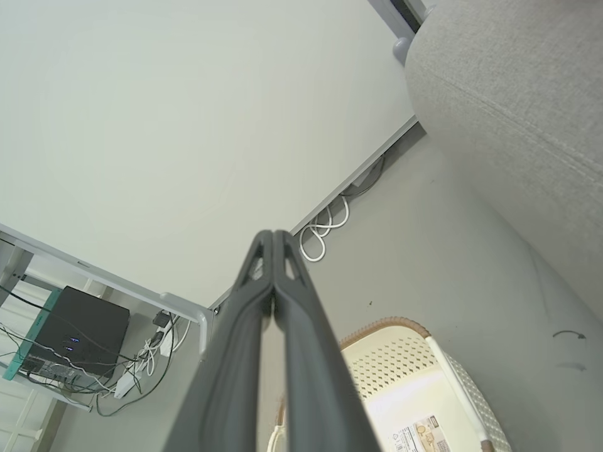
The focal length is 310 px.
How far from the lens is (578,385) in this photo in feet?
1.237

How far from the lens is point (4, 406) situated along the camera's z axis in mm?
2007

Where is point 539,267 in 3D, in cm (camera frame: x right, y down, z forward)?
(35.4, 6.2, 47.4)

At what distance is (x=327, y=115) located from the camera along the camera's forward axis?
707 millimetres

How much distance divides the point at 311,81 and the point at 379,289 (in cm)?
46.9

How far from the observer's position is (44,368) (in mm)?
1502

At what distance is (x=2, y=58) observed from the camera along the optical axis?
1.686 ft

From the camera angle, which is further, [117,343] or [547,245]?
[117,343]

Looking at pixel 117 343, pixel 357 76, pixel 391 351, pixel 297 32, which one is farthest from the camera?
pixel 117 343

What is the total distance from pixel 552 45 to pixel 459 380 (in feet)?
1.012

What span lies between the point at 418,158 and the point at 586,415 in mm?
576

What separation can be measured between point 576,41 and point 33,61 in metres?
0.799

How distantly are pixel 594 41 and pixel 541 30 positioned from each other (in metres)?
0.046

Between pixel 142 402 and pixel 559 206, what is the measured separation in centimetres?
154.7

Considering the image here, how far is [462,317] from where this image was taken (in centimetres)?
52.0

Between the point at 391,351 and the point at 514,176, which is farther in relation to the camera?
the point at 391,351

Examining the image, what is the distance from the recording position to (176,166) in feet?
2.353

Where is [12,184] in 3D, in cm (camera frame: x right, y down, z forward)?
(-69.9, -10.1, 66.4)

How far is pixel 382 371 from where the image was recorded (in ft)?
1.659

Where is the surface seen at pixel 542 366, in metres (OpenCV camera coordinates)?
(0.315, 0.184, 0.413)

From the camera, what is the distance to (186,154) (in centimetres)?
70.2

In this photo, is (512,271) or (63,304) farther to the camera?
(63,304)

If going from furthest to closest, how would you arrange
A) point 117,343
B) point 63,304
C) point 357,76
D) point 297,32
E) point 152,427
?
point 117,343 > point 63,304 > point 152,427 > point 357,76 > point 297,32
